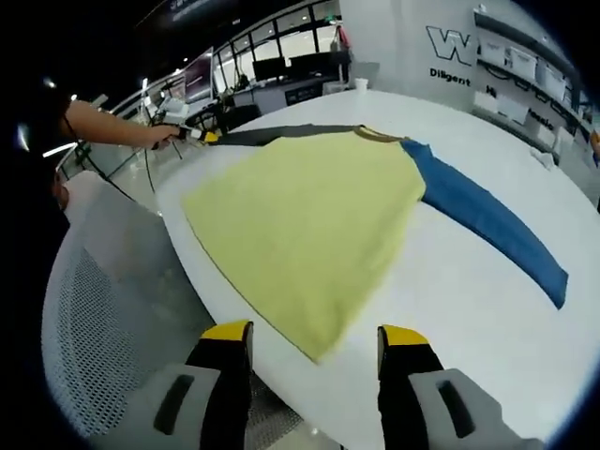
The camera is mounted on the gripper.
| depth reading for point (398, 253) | 7.8 inches |
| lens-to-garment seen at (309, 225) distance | 9.4 inches |
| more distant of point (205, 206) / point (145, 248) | point (205, 206) |
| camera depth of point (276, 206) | 10.7 inches |
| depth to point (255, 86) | 80.4 inches |
